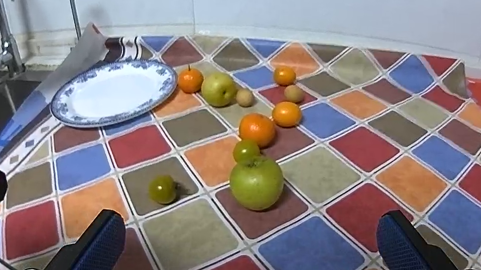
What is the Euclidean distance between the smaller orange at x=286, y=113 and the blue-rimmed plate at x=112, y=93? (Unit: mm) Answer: About 291 mm apart.
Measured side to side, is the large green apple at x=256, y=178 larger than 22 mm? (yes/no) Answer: yes
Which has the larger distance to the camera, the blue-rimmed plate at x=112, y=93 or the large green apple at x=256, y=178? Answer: The blue-rimmed plate.
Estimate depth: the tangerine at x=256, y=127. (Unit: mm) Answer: It's 350 mm away.
